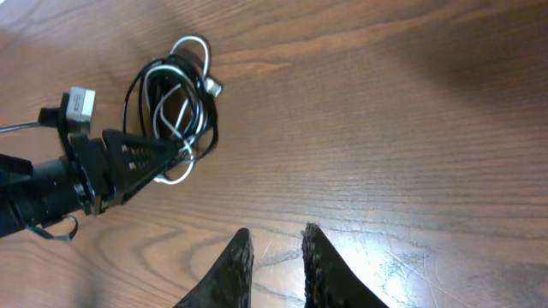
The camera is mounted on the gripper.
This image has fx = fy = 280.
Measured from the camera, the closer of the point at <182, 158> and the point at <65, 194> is the point at <65, 194>.
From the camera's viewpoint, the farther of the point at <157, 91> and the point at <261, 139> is the point at <157, 91>.
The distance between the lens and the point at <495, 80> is 20.2 centimeters.
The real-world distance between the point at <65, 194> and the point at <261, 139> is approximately 19.7 centimeters.
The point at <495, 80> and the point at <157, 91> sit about 36.1 centimeters from each other.
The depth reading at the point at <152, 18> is 39.8 centimeters.
